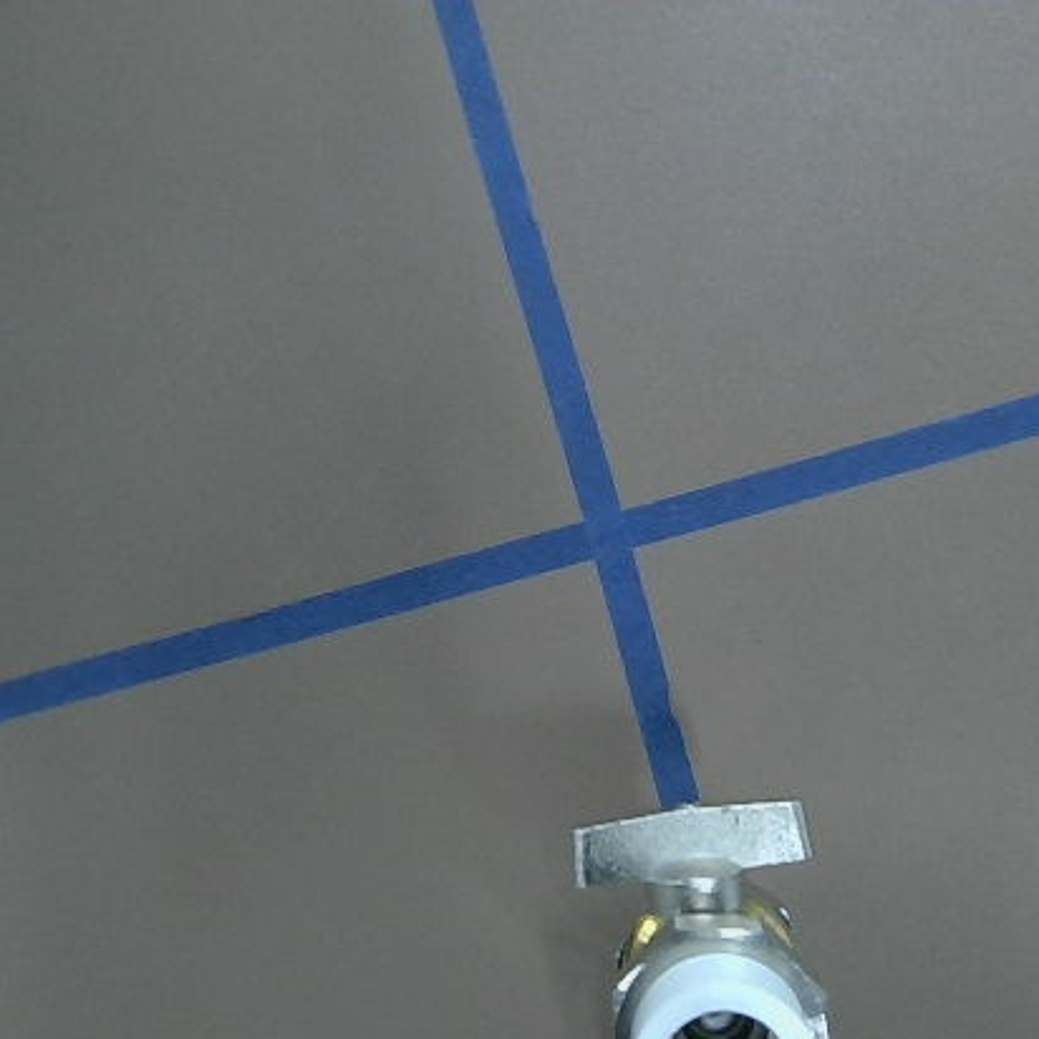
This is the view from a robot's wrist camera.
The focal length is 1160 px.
### Give your best guess for how wide the flat pale tab handle at (689, 846) is. Tell me briefly.
Close to 12 mm.

### What's the camera depth reading for the PPR valve at (714, 989)? Tell me briefly.
Depth: 200 mm.

### Need the flat pale tab handle at (689, 846)'s length. Tell me briefly.
Best guess, 48 mm.

